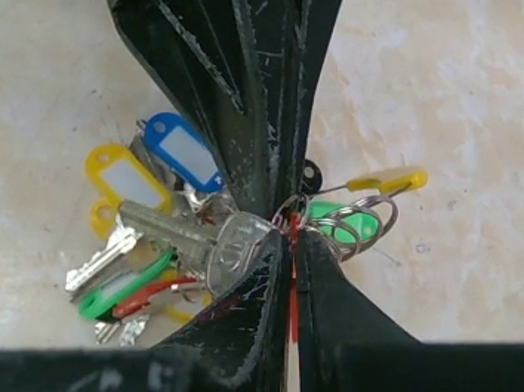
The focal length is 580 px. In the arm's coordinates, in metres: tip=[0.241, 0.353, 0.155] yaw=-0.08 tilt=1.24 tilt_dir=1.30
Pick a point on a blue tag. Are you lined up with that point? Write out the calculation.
Blue tag: pixel (170, 138)
Going straight down, the gripper lands at: (170, 288)
Error right in the picture ≈ -0.003 m
Error up in the picture ≈ 0.071 m
Picture right, in the arm's axes = (cos(yaw), sin(yaw)) = (cos(-0.08), sin(-0.08)) = (0.997, -0.080)
Picture up, in the arm's axes = (-sin(yaw), cos(yaw)) = (0.080, 0.997)
Move = error right × picture right + error up × picture up = -0.003 × (0.997, -0.080) + 0.071 × (0.080, 0.997) = (0.003, 0.071) m
Target = tip + move = (0.241, 0.353) + (0.003, 0.071) = (0.244, 0.424) m
Length of the move = √(0.003² + 0.071²) = 0.071 m
Lined up (within 0.02 m)? 0.071 ≥ 0.02, so no
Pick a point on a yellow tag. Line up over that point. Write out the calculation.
Yellow tag: pixel (114, 170)
Going straight down, the gripper lands at: (170, 288)
Error right in the picture ≈ -0.025 m
Error up in the picture ≈ 0.055 m
Picture right, in the arm's axes = (cos(yaw), sin(yaw)) = (cos(-0.08), sin(-0.08)) = (0.997, -0.080)
Picture up, in the arm's axes = (-sin(yaw), cos(yaw)) = (0.080, 0.997)
Move = error right × picture right + error up × picture up = -0.025 × (0.997, -0.080) + 0.055 × (0.080, 0.997) = (-0.021, 0.057) m
Target = tip + move = (0.241, 0.353) + (-0.021, 0.057) = (0.220, 0.410) m
Length of the move = √((-0.021)² + 0.057²) = 0.061 m
Lined up before moving (within 0.02 m)? 0.061 ≥ 0.02, so no
